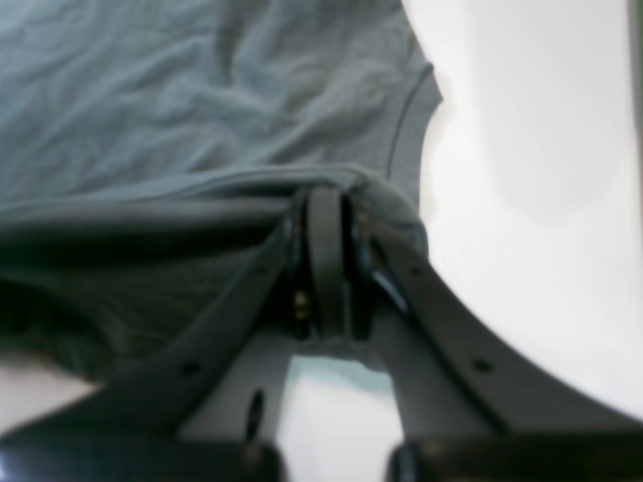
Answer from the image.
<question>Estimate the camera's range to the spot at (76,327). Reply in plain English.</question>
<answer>Its depth is about 21.4 cm.</answer>
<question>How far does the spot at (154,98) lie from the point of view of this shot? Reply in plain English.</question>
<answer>I'd say 24.2 cm.</answer>
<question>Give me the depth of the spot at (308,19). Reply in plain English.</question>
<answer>24.6 cm from the camera.</answer>
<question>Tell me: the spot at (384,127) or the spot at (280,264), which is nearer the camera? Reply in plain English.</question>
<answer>It's the spot at (280,264).</answer>
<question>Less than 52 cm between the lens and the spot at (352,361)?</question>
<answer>Yes</answer>
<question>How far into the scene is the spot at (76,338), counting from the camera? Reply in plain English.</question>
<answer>The camera is 21.5 cm from the spot at (76,338).</answer>
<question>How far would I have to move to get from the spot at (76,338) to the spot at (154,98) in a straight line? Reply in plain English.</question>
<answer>Somewhere around 15.3 cm.</answer>
